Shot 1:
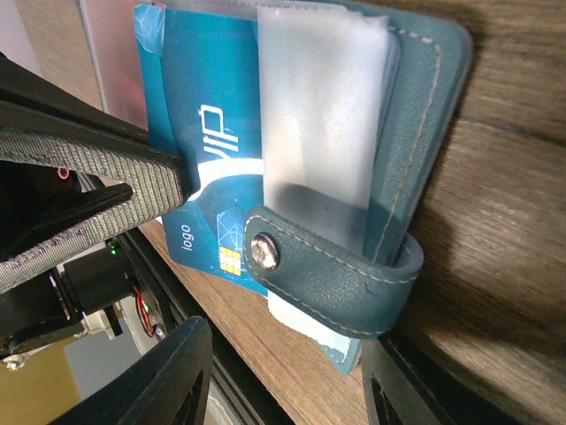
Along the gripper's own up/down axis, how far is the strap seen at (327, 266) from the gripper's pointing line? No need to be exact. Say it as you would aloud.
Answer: Up three centimetres
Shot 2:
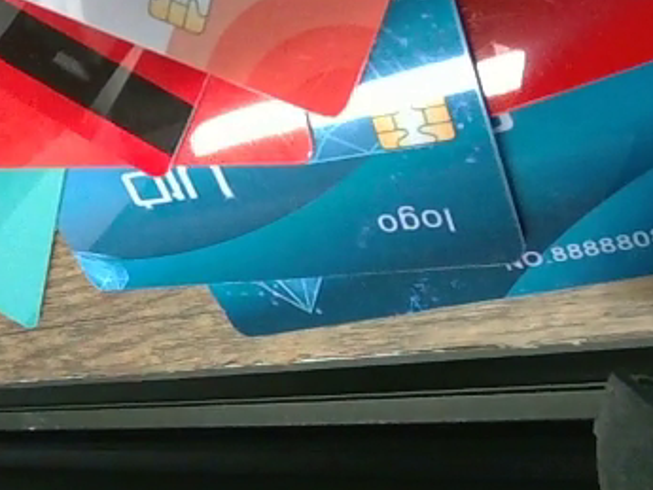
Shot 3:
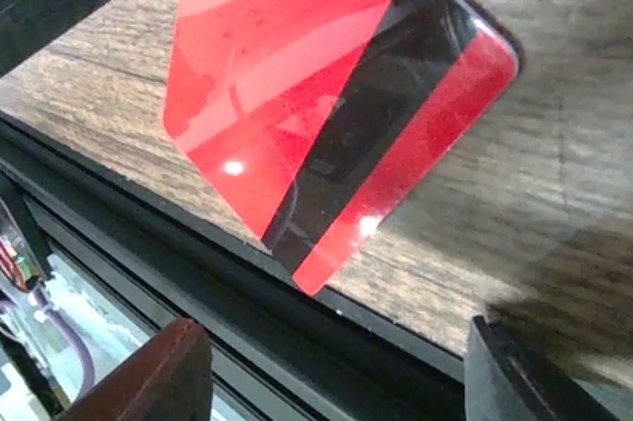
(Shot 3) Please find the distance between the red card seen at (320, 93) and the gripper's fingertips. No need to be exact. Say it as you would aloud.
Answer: Four centimetres
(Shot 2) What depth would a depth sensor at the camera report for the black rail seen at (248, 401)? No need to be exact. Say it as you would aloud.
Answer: Seventeen centimetres
